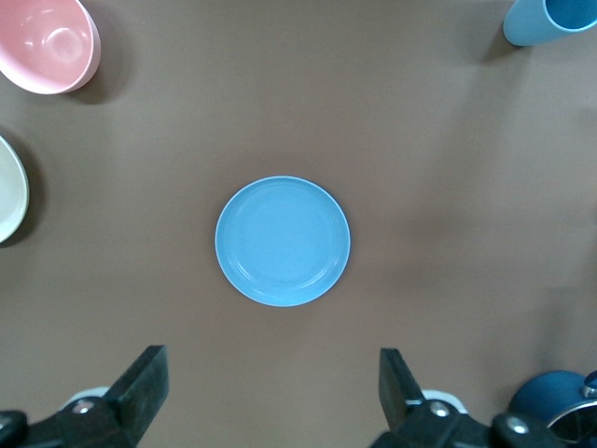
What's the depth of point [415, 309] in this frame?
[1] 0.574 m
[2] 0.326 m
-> [1] 0.574 m
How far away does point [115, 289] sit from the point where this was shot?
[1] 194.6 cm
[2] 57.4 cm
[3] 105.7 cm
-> [2] 57.4 cm
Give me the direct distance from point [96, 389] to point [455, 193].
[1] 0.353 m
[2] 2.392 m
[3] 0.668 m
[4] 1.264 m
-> [3] 0.668 m
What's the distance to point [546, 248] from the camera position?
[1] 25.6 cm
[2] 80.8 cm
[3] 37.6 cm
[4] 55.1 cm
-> [4] 55.1 cm
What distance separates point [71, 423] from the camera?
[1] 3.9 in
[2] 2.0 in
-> [1] 3.9 in
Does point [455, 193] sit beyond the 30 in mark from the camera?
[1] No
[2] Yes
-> [1] No
